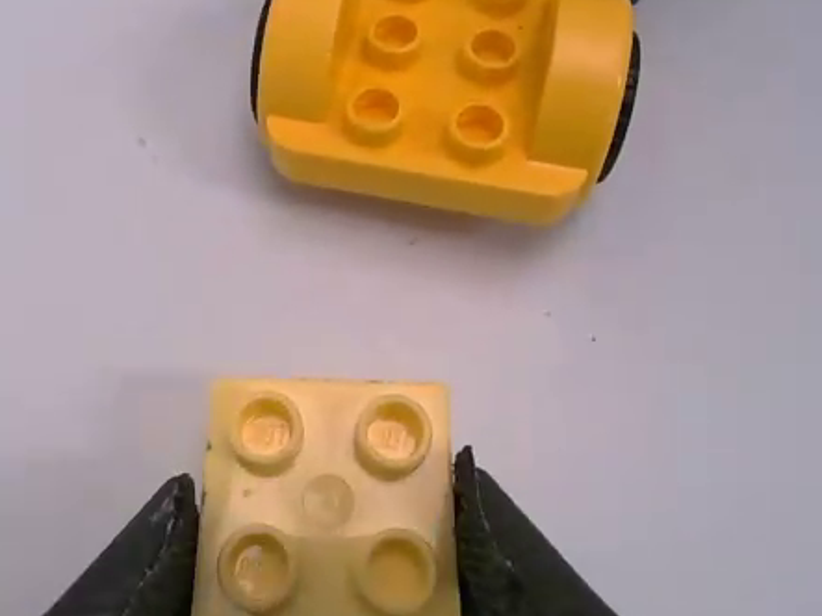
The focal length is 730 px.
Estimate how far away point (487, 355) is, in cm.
12.1
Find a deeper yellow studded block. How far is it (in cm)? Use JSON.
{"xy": [325, 559], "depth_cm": 8.4}
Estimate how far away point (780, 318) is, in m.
0.126
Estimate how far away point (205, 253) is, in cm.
12.9
